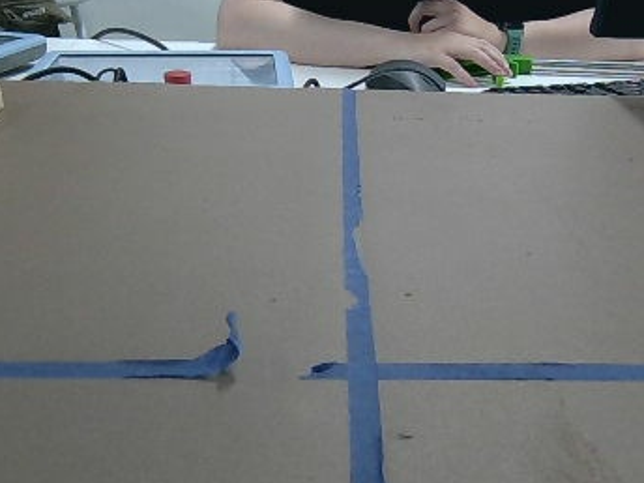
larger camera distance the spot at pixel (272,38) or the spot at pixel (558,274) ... the spot at pixel (272,38)
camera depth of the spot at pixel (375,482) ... 9.9 inches
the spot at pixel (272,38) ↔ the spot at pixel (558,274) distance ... 35.4 inches
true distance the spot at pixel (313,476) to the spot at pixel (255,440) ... 1.0 inches
